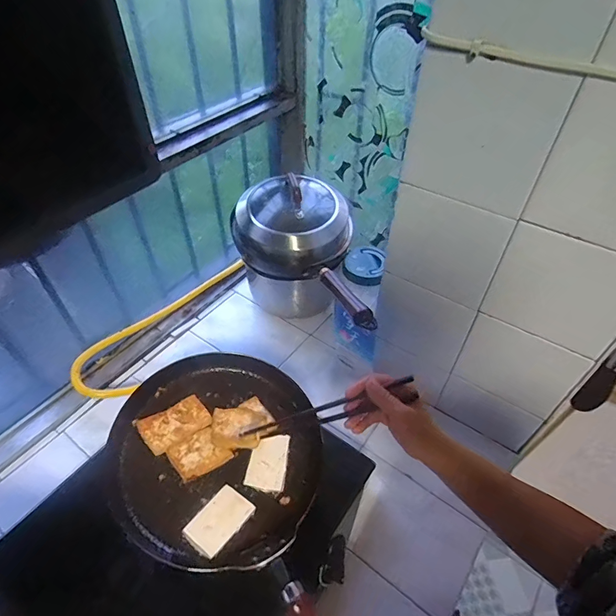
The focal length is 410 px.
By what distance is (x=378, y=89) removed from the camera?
0.747 metres

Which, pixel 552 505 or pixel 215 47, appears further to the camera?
pixel 215 47

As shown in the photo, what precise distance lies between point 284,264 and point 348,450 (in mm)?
354

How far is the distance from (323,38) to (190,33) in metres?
0.242

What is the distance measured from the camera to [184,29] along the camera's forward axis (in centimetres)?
71.2

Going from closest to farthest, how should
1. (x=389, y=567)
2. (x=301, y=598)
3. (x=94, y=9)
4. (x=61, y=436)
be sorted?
(x=301, y=598) < (x=94, y=9) < (x=389, y=567) < (x=61, y=436)

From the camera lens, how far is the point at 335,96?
0.815 meters

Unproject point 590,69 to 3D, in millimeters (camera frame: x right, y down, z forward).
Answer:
(240, -203, 348)

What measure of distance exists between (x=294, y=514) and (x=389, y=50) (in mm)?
755

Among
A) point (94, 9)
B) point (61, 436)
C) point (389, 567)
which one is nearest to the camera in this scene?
point (94, 9)

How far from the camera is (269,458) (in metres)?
0.574

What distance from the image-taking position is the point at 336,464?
0.611m

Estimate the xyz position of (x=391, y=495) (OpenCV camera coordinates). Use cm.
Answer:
(13.4, 30.2, 65.5)

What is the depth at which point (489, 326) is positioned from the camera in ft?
1.890

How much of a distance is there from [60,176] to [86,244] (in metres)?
0.183

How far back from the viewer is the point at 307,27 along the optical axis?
0.767 meters

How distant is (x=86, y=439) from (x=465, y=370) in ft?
2.158

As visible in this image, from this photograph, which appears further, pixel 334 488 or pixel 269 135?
pixel 269 135

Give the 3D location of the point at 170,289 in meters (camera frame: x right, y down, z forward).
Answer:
(-0.321, -0.043, 0.946)

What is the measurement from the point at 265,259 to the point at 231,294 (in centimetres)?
20.4

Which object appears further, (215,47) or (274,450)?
(215,47)

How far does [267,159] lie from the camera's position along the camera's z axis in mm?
960

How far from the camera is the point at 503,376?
2.050 feet
